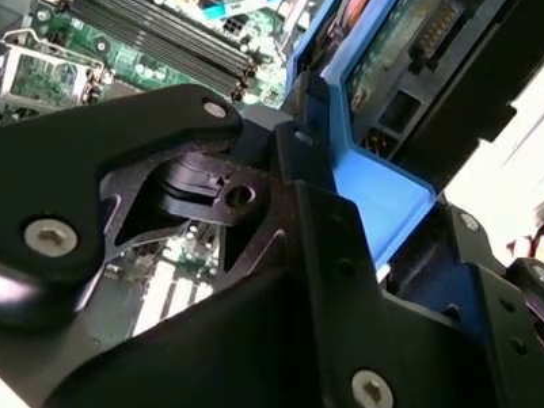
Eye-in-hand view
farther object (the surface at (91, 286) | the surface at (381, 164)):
the surface at (381, 164)
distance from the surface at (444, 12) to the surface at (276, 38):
27.2 cm
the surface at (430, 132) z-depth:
13.2 cm
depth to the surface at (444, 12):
12.0 cm
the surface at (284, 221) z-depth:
9.6 cm
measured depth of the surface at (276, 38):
37.9 cm
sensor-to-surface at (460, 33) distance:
12.1 cm
